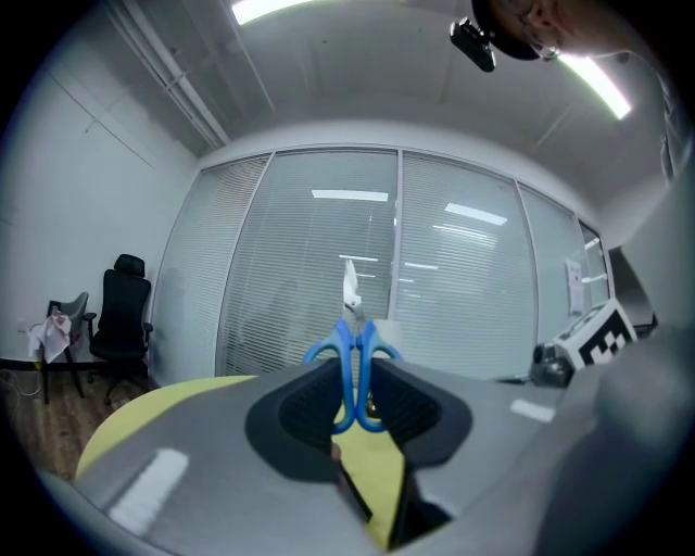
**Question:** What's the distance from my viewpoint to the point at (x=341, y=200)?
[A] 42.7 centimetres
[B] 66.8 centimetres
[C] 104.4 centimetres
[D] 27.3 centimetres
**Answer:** C

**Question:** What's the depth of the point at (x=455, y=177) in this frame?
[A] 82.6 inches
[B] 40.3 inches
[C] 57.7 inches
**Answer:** B

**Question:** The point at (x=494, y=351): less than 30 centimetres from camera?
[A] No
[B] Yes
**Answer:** A

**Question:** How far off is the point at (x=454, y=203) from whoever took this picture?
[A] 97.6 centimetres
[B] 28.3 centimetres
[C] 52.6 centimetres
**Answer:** A

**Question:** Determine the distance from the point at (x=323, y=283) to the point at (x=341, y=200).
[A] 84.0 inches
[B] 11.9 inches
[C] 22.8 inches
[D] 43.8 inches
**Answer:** C

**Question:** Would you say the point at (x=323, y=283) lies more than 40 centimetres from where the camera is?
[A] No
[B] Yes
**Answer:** B

